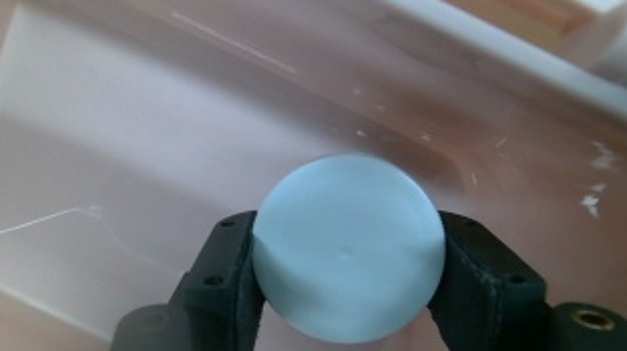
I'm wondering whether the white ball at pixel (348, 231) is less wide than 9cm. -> Yep.
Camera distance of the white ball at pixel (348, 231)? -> 3.5in.
